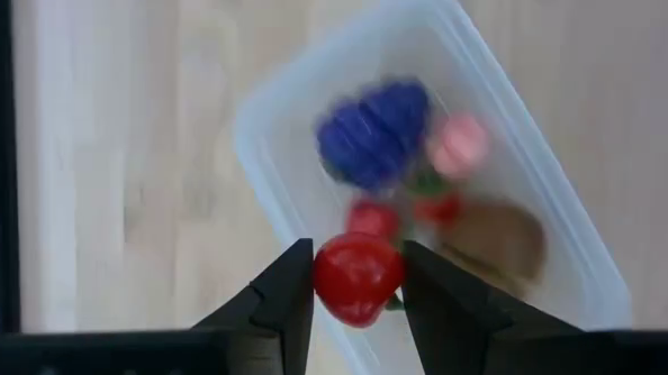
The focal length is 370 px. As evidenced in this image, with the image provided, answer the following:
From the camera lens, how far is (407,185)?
0.200 m

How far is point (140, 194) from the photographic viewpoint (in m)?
0.268

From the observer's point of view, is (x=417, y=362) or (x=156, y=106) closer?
(x=417, y=362)

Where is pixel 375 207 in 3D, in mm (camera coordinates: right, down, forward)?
(22, 11, 199)

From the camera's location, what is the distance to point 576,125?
189 mm

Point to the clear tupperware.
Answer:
(551,204)

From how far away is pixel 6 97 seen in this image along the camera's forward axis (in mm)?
291

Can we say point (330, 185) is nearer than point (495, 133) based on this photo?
No

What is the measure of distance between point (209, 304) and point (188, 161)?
0.339 ft

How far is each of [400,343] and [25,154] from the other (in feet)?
1.089

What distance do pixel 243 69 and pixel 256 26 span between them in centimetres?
2.8

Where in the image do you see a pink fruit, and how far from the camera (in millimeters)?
(459, 143), 172 millimeters

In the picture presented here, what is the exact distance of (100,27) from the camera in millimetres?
269

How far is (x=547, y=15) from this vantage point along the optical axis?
19.1cm

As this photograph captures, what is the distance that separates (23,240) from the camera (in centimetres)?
30.4

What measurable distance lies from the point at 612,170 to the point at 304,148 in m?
0.167

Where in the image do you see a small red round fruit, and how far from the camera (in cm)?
(358, 280), 9.2 cm

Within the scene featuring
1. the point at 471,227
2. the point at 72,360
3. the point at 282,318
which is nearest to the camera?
the point at 72,360

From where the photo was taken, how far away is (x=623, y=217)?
186 mm

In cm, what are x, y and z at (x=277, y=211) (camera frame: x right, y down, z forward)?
(-3.7, 1.6, 23.8)
